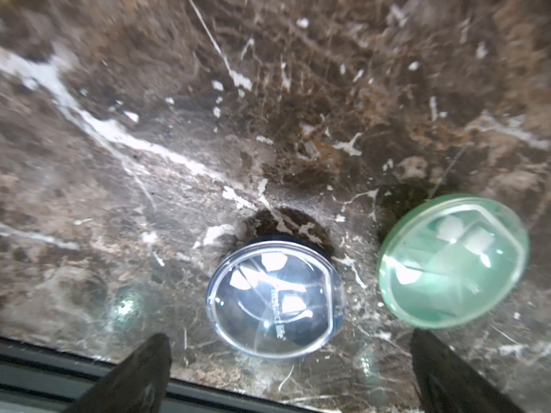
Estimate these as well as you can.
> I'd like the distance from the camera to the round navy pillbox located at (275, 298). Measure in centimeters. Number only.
14
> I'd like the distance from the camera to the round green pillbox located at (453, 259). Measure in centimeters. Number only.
13
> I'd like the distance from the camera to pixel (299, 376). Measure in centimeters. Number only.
18
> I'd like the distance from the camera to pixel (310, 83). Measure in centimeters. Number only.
11
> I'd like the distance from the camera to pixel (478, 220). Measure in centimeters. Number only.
12
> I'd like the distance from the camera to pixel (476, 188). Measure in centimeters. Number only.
13
